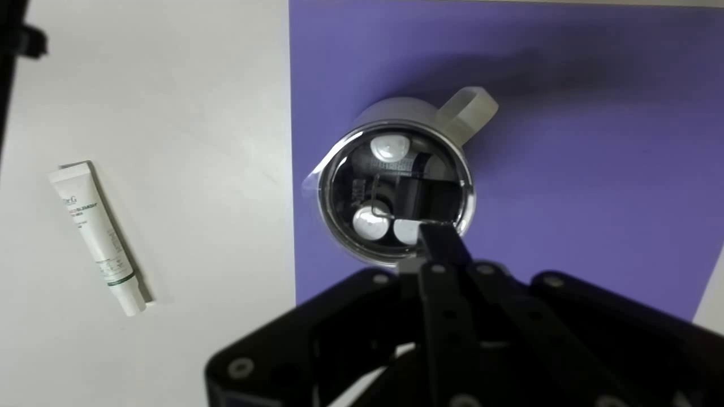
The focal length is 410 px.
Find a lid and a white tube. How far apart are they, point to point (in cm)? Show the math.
Lid: at (126, 291), depth ≈ 37.7 cm
White tube: at (71, 180), depth ≈ 34.9 cm
Offset across the image ≈ 10.5 cm
Depth offset = 37.7 − 34.9 = 2.8 cm
Total distance = √(offset across the image² + depth offset²) = √(10.5² + 2.8²) = 10.9 cm
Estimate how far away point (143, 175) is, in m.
0.349
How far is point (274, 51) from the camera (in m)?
0.300
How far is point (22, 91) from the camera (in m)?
0.333
